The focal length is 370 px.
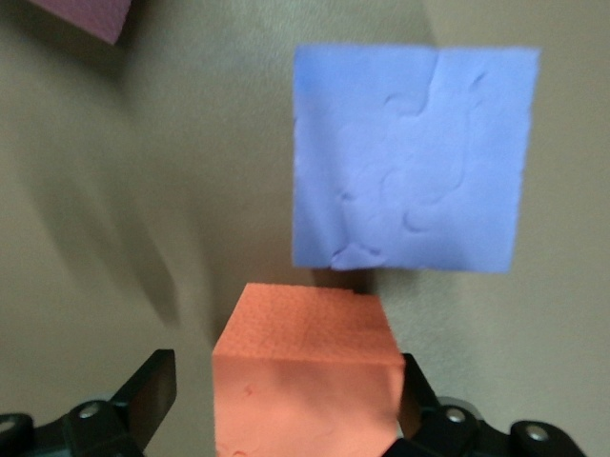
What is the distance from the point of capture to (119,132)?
155 mm

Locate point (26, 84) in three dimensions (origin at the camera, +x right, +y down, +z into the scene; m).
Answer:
(-0.116, -0.061, 0.152)

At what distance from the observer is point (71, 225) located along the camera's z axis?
0.16 meters

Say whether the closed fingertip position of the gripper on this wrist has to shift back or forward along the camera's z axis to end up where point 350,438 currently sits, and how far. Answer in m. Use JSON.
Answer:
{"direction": "back", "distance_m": 0.047}

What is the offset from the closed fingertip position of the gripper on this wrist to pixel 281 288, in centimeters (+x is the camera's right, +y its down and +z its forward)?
(-0.1, -3.7, 0.1)

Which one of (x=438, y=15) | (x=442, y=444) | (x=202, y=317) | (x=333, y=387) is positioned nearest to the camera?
(x=442, y=444)

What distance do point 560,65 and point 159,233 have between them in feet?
0.59

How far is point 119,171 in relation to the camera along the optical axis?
0.521 ft

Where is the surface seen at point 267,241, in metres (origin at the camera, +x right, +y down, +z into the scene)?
(-0.018, 0.004, 0.164)

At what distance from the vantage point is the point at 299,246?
0.339 feet

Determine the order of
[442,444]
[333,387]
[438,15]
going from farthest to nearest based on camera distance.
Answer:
[438,15], [333,387], [442,444]

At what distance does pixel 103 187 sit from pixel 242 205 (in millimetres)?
61

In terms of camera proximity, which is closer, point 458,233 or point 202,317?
point 458,233

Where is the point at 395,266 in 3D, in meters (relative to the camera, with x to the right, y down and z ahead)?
(0.025, 0.009, 0.104)

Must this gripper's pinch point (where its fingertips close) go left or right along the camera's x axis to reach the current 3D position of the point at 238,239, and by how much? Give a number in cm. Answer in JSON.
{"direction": "left", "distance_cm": 2.0}

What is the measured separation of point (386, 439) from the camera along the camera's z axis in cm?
11.7

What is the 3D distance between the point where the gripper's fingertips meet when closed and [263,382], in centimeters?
5.3

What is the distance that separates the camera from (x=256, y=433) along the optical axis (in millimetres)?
118

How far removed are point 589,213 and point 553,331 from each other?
5.7 cm

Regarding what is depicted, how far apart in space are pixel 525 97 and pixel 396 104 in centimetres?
3.3

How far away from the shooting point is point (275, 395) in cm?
11.4

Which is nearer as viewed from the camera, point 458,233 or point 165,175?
point 458,233

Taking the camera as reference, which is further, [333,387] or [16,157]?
[16,157]

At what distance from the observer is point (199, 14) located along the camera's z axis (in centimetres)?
14.5

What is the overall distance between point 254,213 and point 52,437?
0.329 feet

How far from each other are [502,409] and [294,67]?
18.6 centimetres

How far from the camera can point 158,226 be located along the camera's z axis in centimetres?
16.4
